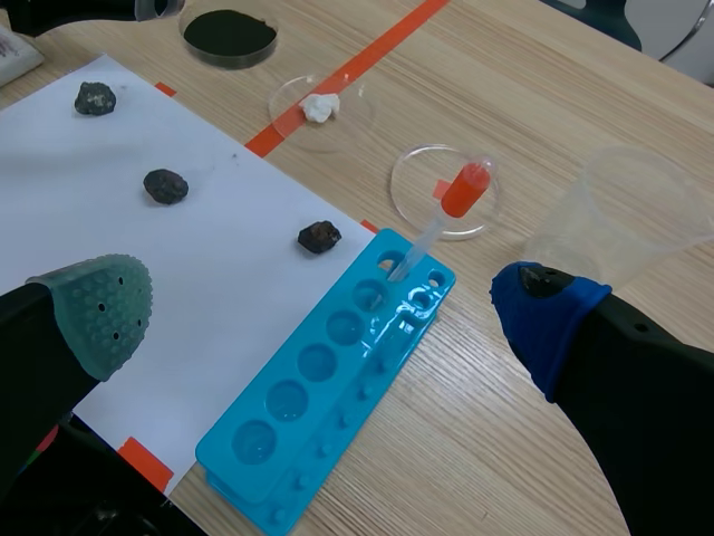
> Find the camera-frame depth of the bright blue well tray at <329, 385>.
I'd estimate 20.2 cm.
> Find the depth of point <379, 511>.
I'd estimate 24.4 cm.
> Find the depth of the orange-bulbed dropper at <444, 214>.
I'd estimate 18.0 cm.
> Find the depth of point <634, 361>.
I'd estimate 7.4 cm.
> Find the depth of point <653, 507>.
I'd estimate 7.0 cm.
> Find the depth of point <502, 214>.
I'd estimate 35.0 cm.
